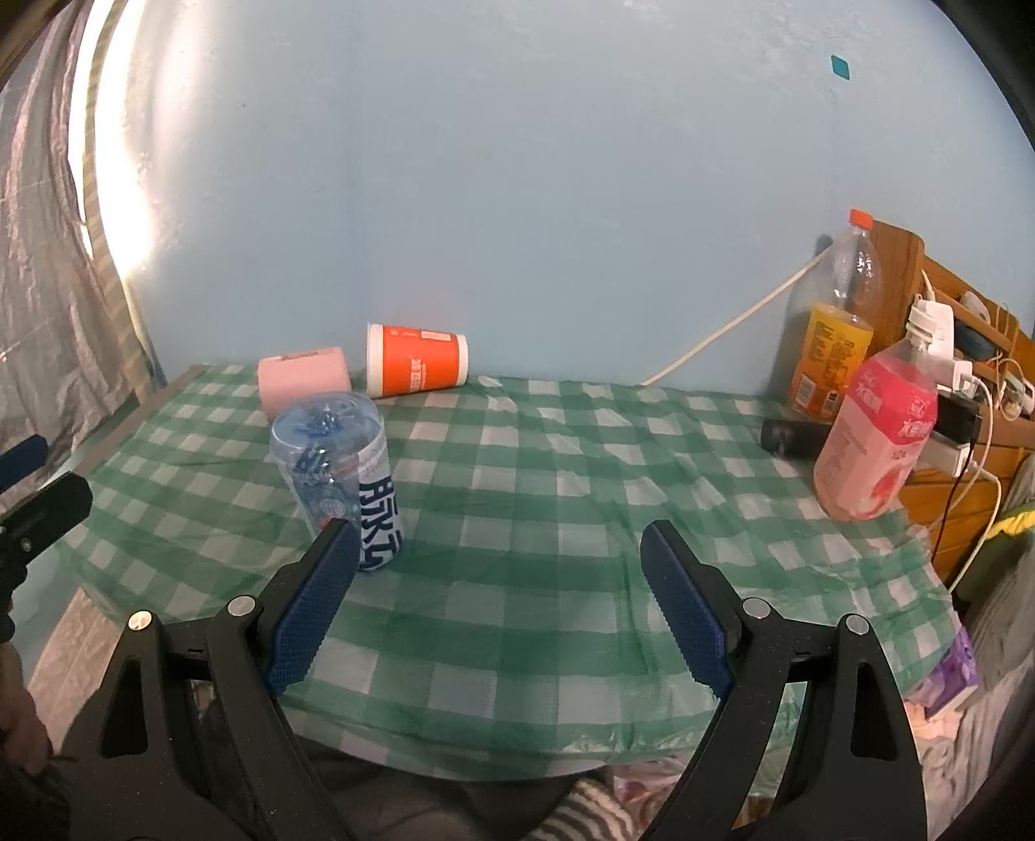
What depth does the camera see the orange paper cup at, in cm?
41.1 centimetres
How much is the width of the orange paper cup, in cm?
6.8 centimetres
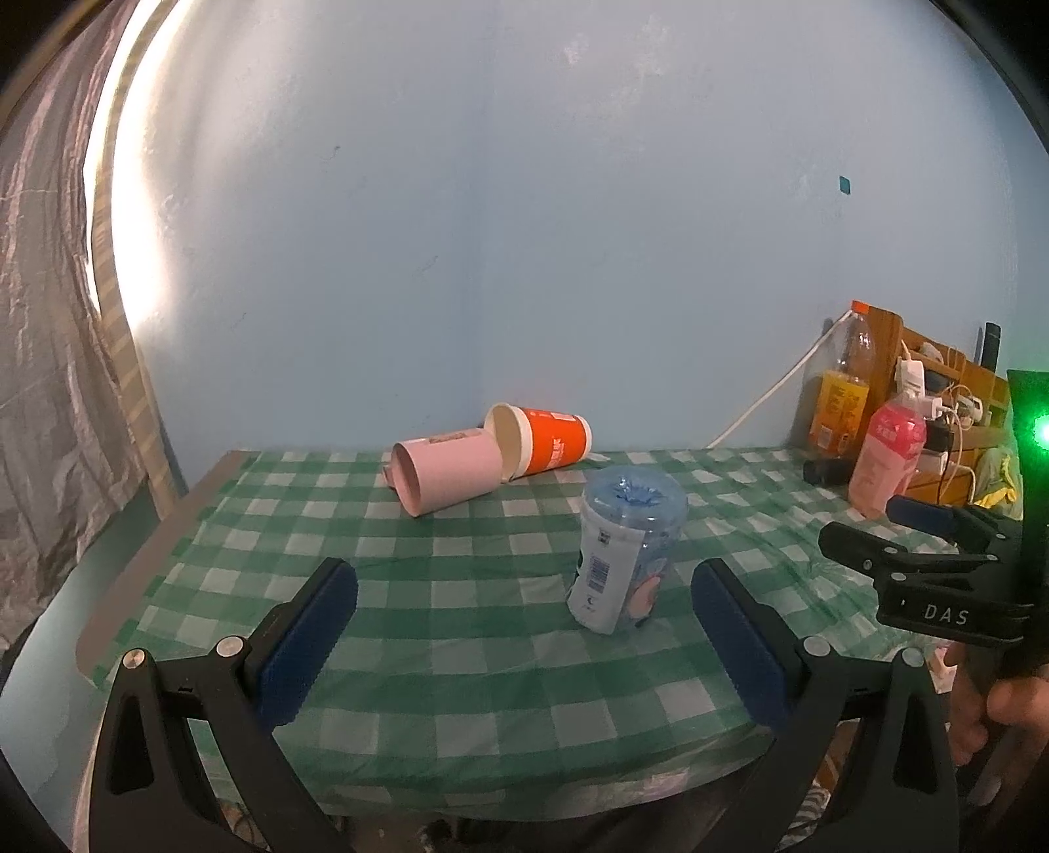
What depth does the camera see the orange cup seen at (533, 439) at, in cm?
43.3 centimetres
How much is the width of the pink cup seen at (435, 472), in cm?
6.8 centimetres
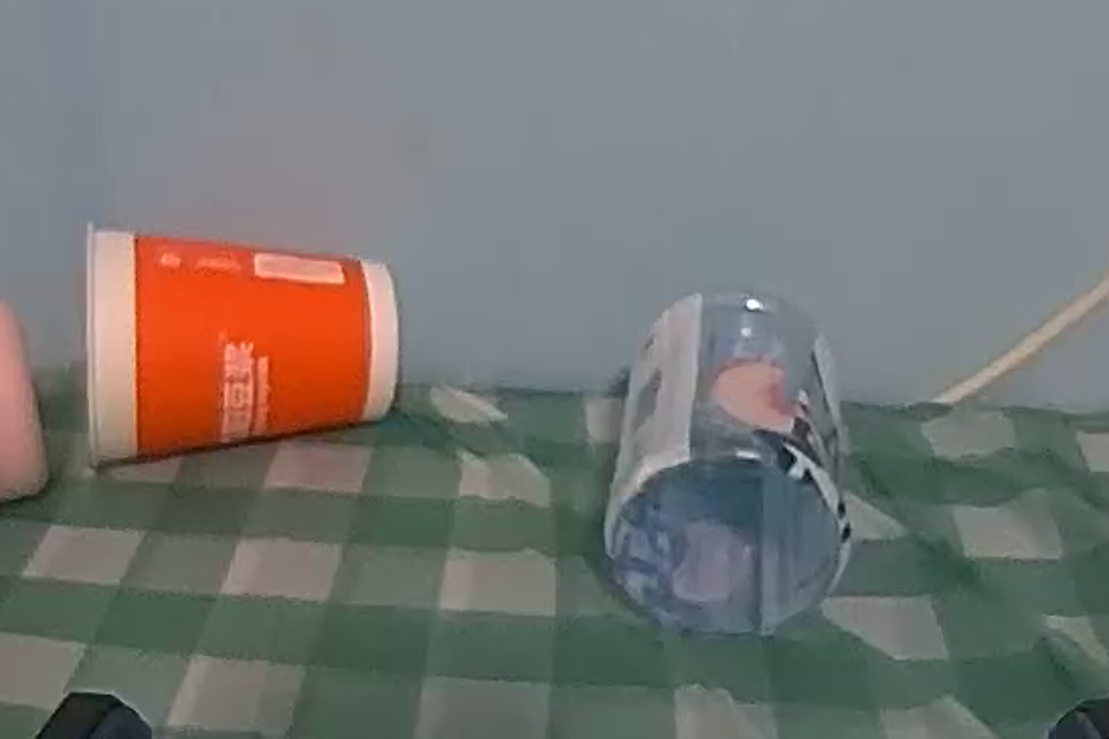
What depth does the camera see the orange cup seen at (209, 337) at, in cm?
41.1 centimetres
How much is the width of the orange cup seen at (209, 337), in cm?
6.9 centimetres
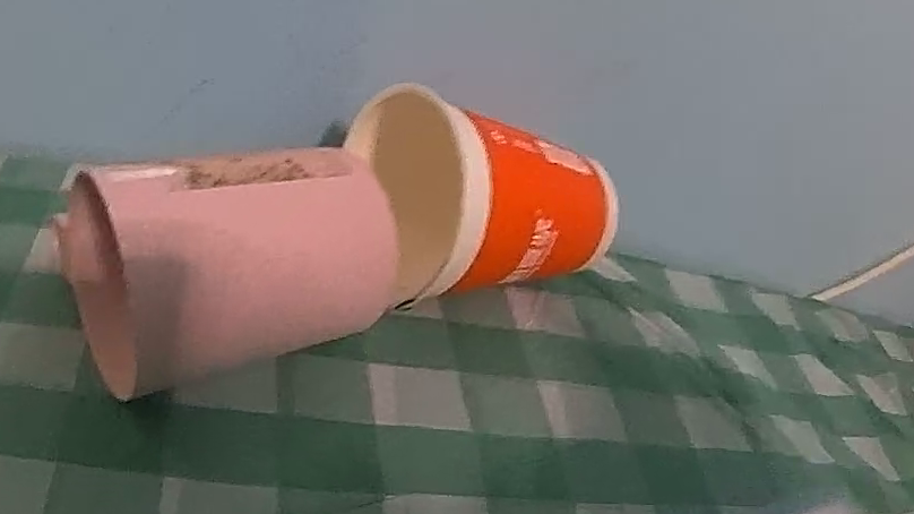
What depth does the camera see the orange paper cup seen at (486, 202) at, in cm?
24.9 centimetres
